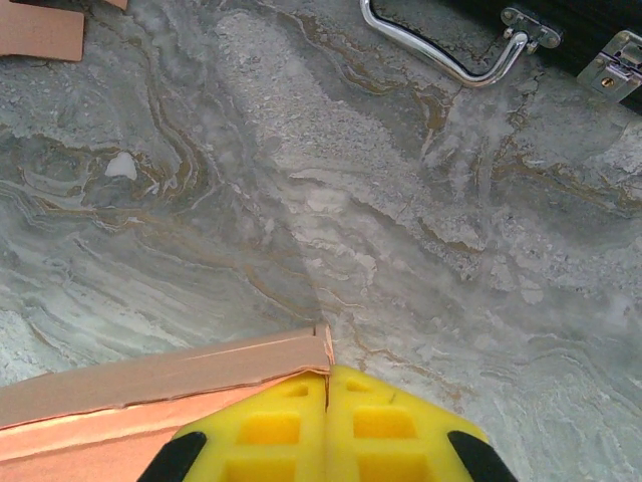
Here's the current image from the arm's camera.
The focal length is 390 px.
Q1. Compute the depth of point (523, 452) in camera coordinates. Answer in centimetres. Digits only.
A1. 19.9

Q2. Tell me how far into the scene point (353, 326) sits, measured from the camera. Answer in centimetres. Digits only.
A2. 21.8

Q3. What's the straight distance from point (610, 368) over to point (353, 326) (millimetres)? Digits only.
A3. 136

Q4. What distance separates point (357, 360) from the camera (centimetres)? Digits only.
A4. 21.5

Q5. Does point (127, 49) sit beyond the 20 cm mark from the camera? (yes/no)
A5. yes

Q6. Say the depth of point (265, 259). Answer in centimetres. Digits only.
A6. 23.0

